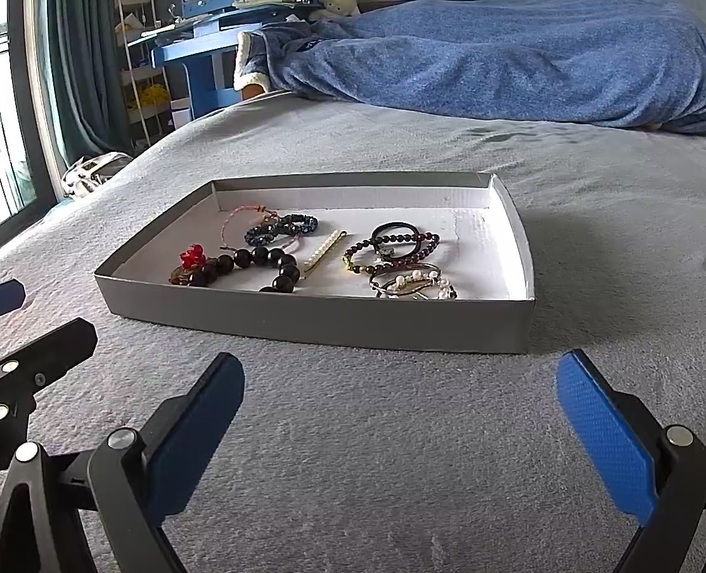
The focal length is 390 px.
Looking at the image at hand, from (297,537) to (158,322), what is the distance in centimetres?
17.7

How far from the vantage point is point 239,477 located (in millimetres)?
154

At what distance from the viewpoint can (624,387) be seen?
162 mm

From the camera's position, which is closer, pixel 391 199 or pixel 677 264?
pixel 677 264

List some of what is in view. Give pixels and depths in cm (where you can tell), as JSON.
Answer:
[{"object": "pearl bracelet", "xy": [414, 285]}, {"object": "tray", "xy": [312, 325], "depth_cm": 21.2}]

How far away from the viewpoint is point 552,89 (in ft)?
2.389

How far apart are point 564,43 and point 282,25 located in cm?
83.8

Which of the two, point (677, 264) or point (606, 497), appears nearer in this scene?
point (606, 497)

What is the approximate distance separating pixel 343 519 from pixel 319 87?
101.6 centimetres

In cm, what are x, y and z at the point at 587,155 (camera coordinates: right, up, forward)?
(34.8, 19.2, 48.3)

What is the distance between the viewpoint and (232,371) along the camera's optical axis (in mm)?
108

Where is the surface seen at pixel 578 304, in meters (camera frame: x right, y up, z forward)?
(0.146, -0.015, 0.223)

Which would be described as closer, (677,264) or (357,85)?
(677,264)

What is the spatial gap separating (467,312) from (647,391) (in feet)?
0.361

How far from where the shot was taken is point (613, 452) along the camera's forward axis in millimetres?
70

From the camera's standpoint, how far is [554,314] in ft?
0.719

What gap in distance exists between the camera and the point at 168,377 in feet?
0.682

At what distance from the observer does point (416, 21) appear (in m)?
0.988
